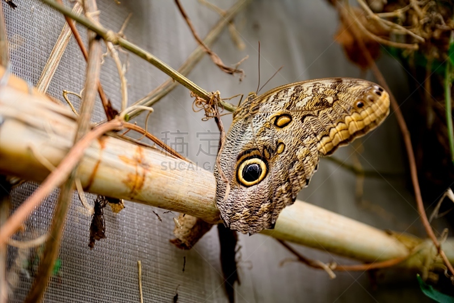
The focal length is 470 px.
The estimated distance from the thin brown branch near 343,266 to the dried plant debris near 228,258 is 64 mm.
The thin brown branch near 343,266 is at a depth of 254 mm.
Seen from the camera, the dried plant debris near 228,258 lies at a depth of 239 mm.
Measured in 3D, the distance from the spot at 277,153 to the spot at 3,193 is 105 mm.
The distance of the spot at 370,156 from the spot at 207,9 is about 160 mm.
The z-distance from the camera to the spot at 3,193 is 158 mm.
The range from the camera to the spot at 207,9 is 316 mm.
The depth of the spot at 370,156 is 355 mm.
